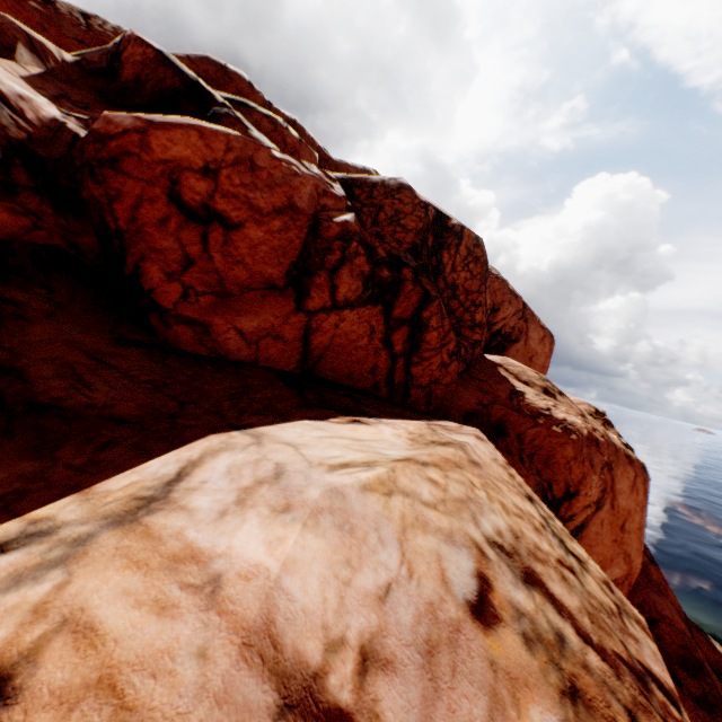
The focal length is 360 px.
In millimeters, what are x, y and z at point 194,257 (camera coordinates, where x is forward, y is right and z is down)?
(9148, -4217, -2616)

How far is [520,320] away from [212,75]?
1109 inches

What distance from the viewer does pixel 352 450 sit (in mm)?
4902

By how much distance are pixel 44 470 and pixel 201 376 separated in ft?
11.8

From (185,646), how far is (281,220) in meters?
9.50

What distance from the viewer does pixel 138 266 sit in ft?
28.5

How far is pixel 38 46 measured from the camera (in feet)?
42.1

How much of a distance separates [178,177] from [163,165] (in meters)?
0.37

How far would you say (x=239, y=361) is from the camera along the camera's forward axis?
9.14m

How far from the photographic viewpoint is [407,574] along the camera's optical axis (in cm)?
326

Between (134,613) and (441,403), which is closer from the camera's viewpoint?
(134,613)

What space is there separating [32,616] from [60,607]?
0.48ft

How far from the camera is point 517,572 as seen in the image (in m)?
3.91

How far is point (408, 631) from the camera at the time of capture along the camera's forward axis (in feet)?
9.35

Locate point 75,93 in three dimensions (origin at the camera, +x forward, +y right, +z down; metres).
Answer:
(13.22, -10.47, -9.81)

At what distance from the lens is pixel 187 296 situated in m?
8.88

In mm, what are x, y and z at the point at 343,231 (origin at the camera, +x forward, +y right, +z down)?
(10594, -513, -3791)

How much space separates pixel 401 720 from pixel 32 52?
20218 mm

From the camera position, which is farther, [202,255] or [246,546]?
[202,255]

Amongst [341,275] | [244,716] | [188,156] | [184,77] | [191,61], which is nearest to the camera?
[244,716]

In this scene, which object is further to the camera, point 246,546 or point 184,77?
point 184,77

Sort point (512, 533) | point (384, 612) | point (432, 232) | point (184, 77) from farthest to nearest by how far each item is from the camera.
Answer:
1. point (184, 77)
2. point (432, 232)
3. point (512, 533)
4. point (384, 612)

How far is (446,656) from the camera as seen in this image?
9.25 feet
